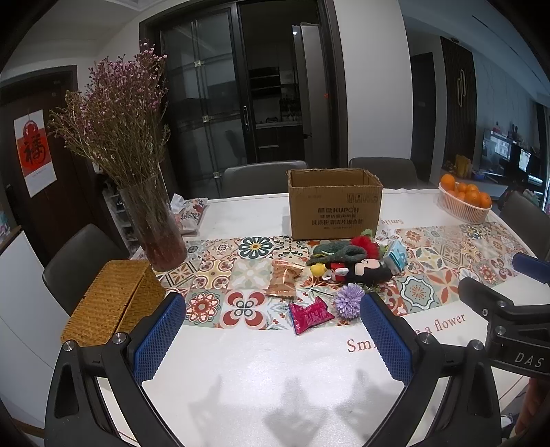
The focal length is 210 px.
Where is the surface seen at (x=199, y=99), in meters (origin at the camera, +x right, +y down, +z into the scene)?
(-0.592, -1.091, 1.390)

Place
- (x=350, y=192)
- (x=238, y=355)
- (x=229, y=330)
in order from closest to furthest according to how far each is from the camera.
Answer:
1. (x=238, y=355)
2. (x=229, y=330)
3. (x=350, y=192)

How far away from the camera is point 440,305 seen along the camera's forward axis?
0.32 m

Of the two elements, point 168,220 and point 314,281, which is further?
point 168,220

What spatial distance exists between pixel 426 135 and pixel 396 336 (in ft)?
11.44

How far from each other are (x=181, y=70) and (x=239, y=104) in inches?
24.54

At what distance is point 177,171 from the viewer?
1760 millimetres

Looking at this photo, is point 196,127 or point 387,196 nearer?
point 387,196

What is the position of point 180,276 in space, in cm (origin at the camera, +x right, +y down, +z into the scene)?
(-23.4, 10.8, 49.3)

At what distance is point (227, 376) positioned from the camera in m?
0.28

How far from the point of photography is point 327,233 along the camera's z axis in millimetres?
542

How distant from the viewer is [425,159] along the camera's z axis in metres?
2.47

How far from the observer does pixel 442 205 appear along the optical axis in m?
0.64

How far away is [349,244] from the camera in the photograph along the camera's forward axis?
42.7 centimetres

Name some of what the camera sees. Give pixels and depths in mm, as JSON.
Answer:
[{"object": "open cardboard box", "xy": [335, 206], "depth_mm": 495}, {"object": "black mouse plush", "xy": [364, 270], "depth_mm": 380}, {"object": "pink wrapper", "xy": [309, 315], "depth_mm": 344}, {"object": "gold snack bag", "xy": [284, 279], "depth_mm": 415}, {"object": "tissue pack", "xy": [395, 256], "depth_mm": 409}, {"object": "red pompom", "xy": [366, 244], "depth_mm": 442}]

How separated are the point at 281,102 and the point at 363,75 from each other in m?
1.96

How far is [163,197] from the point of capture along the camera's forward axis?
1.530 ft

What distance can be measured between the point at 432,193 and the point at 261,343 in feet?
3.03
